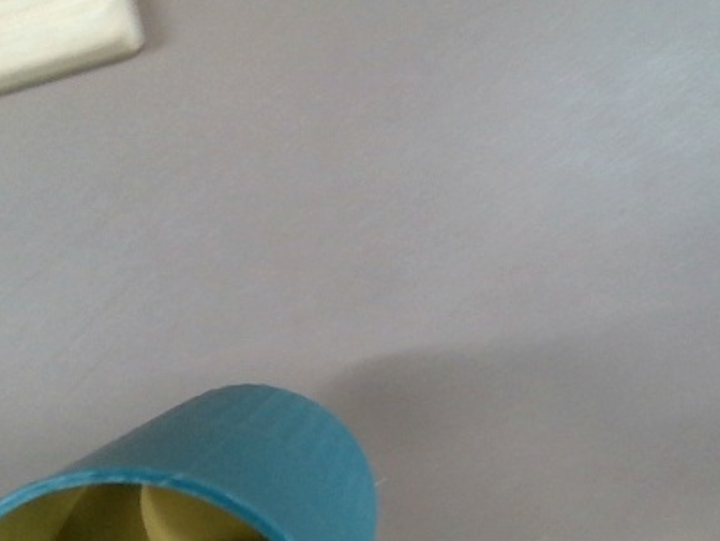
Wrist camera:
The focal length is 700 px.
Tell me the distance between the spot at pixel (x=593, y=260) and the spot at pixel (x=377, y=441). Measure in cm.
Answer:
Approx. 10.9 centimeters.
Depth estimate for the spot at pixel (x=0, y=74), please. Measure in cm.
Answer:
Approx. 27.4 centimeters.
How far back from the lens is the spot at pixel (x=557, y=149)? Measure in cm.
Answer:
Approx. 26.3 centimeters.
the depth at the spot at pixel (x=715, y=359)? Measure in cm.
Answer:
Approx. 25.5 centimeters.
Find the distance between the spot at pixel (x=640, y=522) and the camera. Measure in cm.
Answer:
Approx. 25.8 centimeters.
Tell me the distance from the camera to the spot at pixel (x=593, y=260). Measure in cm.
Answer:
Approx. 26.1 centimeters.
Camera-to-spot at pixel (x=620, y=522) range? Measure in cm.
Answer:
Approx. 25.9 centimeters.
